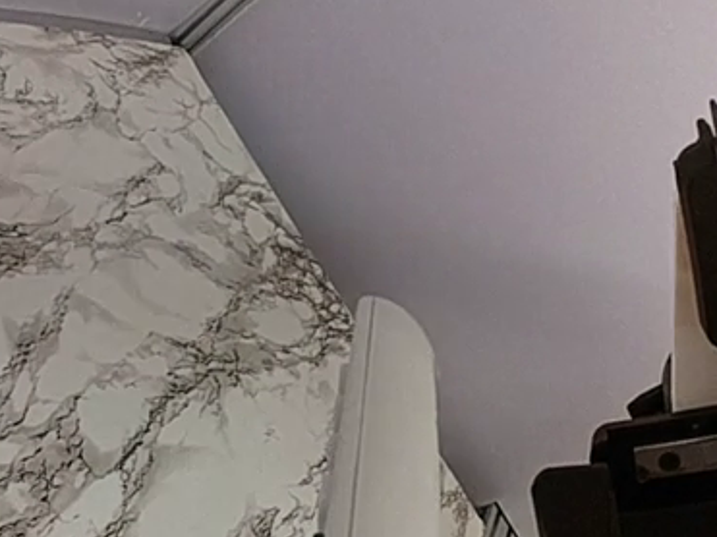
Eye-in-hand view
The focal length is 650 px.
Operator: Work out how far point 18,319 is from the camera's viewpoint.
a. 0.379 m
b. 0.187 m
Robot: a. 0.379 m
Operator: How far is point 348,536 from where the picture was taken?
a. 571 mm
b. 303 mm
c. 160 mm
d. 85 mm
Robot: d. 85 mm
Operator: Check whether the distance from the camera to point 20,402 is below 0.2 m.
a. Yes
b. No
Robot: b. No
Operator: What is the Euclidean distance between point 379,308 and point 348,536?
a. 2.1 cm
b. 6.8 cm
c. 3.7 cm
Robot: b. 6.8 cm
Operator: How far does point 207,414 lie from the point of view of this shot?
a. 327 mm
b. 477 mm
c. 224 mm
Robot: b. 477 mm
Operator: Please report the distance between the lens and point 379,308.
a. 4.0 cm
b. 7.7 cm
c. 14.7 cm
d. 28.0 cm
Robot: c. 14.7 cm
